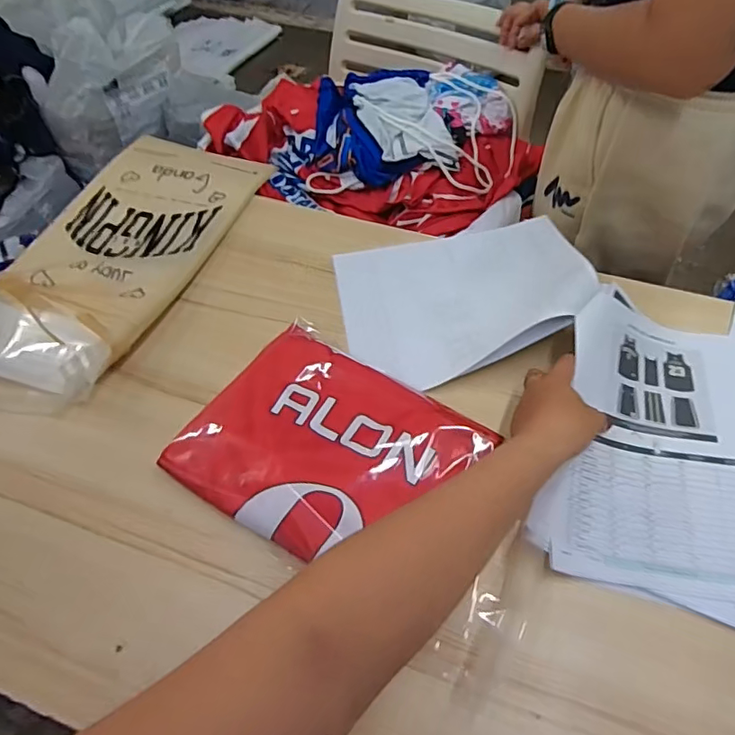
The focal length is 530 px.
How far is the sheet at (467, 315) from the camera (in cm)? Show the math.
Edges: (345, 329), (600, 283)
True size ≈ 30.6 cm
Apparent size = √((600 − 345)² + (329 − 283)²) = 259 px
Depth = focal length × true size / apparent size = 530 × 30.6 / 259 = 62.6 cm
